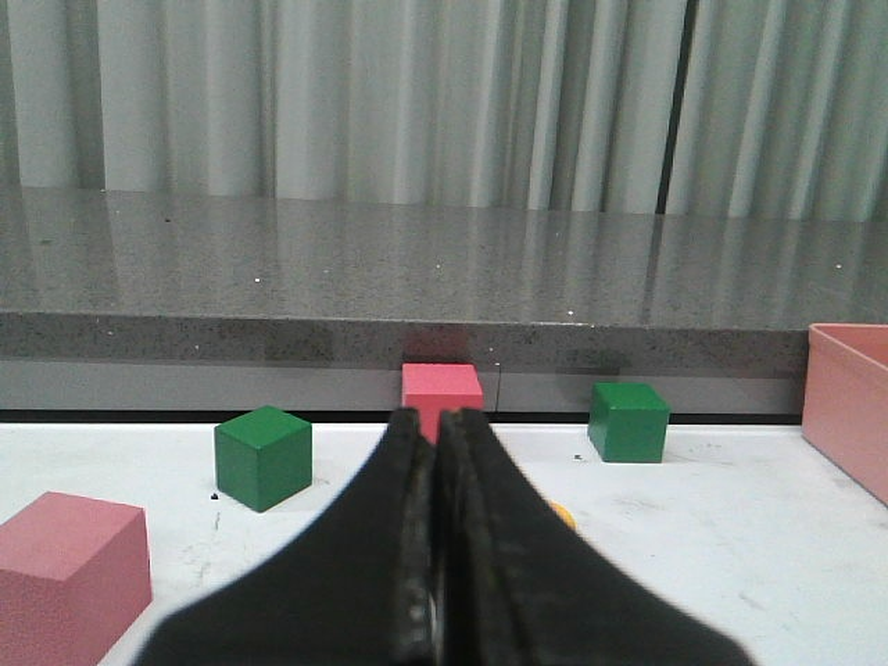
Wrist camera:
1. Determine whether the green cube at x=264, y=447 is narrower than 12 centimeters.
Yes
